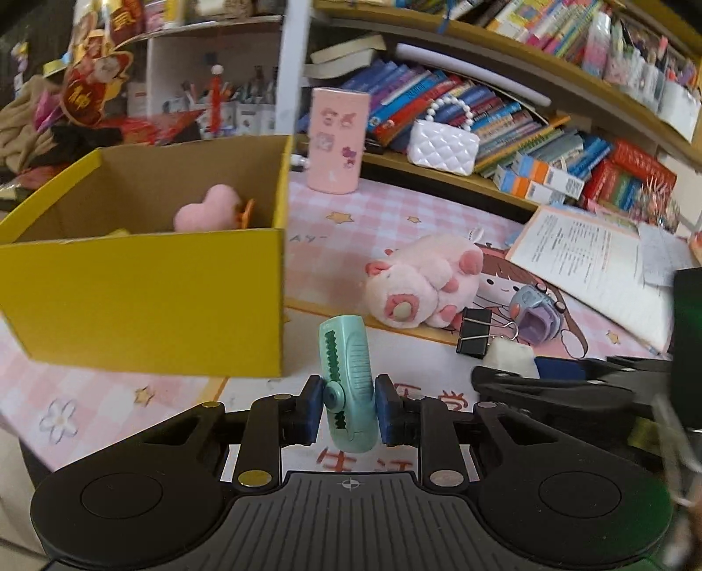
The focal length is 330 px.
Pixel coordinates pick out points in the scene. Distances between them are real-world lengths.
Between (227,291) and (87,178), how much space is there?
0.855ft

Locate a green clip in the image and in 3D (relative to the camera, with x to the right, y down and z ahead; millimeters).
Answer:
(348,387), at (-2, 35, 132)

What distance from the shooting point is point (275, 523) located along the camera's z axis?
0.154 feet

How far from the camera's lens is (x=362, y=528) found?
0.047m

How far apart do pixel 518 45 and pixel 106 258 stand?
0.614 meters

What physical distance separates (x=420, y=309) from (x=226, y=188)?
0.228 meters

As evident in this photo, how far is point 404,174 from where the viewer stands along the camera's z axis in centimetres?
56.1

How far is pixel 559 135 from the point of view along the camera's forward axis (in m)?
0.483

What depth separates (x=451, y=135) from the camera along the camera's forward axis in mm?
498

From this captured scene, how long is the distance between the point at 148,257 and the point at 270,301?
0.071m

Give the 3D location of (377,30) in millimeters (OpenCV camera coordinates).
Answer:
(47, -514, 457)

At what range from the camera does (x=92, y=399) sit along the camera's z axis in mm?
173

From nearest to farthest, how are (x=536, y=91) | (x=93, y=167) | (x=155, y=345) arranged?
(x=155, y=345) → (x=93, y=167) → (x=536, y=91)

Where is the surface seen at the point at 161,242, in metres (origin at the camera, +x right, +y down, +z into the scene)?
(-0.093, -0.029, 0.138)

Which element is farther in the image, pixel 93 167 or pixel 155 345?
pixel 93 167

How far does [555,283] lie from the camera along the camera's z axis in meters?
0.375

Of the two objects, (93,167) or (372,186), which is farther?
(372,186)

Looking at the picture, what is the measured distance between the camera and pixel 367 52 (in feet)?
1.482
